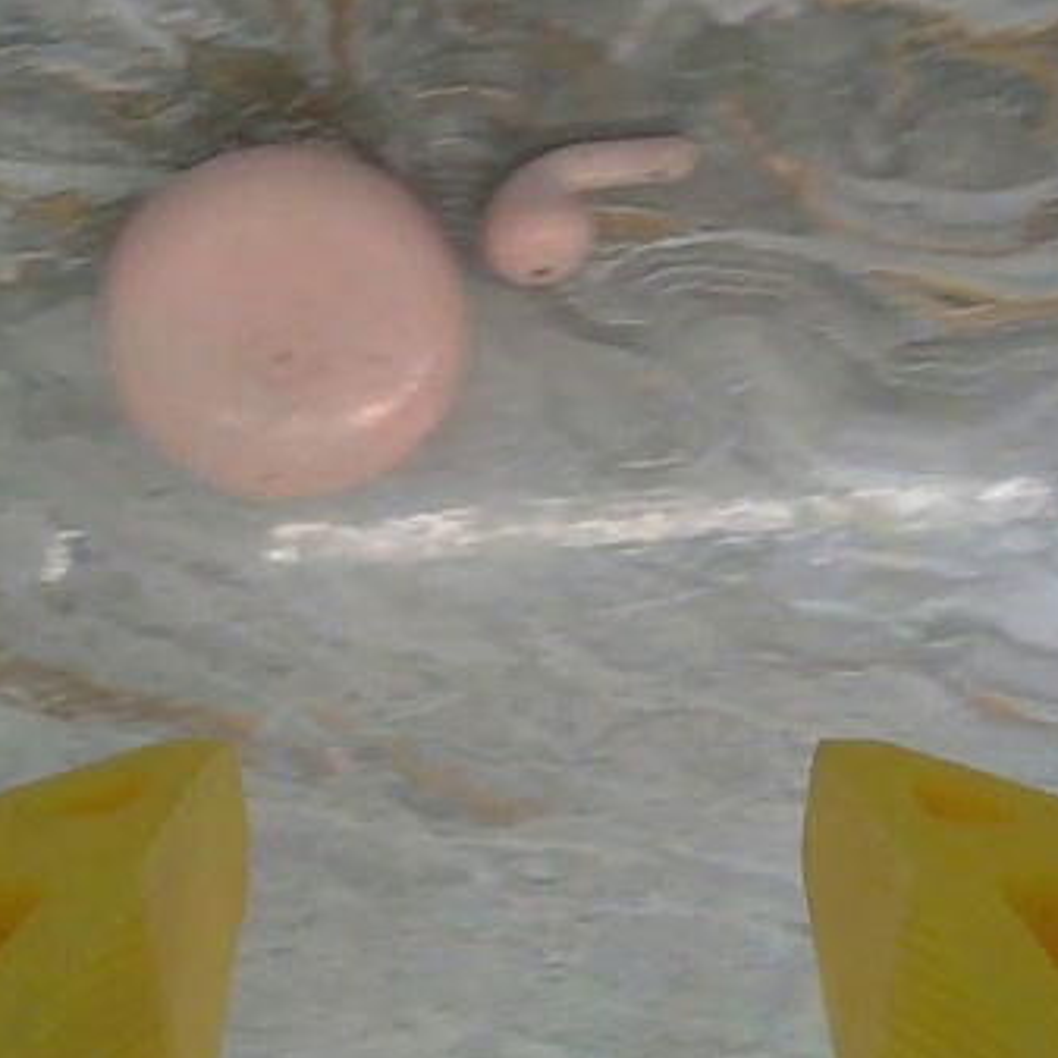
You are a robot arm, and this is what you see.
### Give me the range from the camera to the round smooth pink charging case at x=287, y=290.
16.2 cm

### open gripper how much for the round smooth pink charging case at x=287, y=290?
4.8 cm

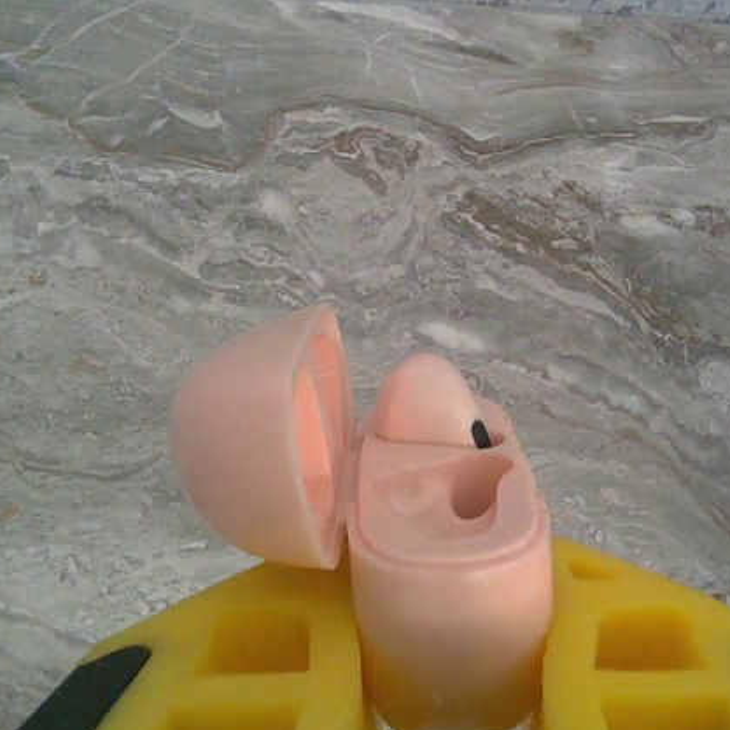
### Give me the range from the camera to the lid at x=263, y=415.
6.4 cm

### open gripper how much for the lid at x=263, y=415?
2.0 cm

